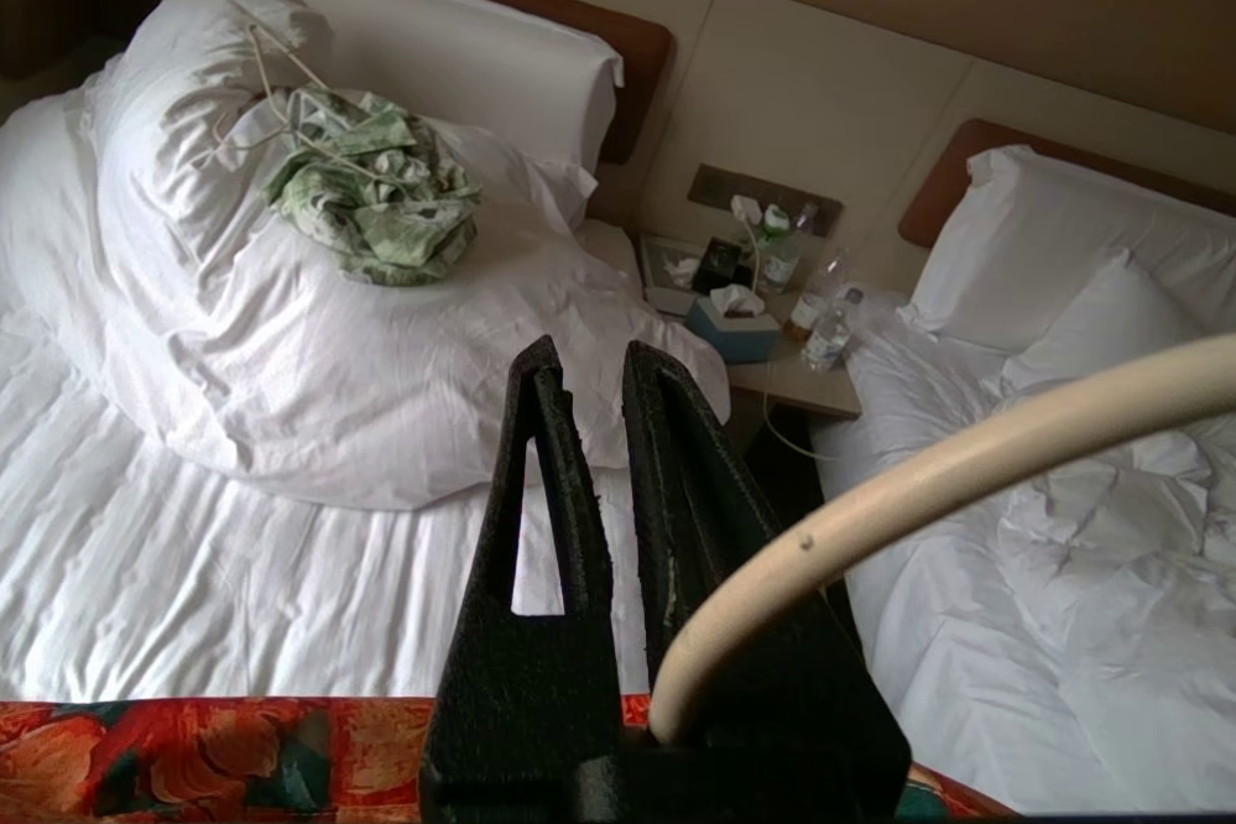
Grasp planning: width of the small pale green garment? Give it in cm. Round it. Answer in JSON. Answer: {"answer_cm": 29}
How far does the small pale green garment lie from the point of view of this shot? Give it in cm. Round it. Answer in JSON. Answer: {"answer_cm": 96}
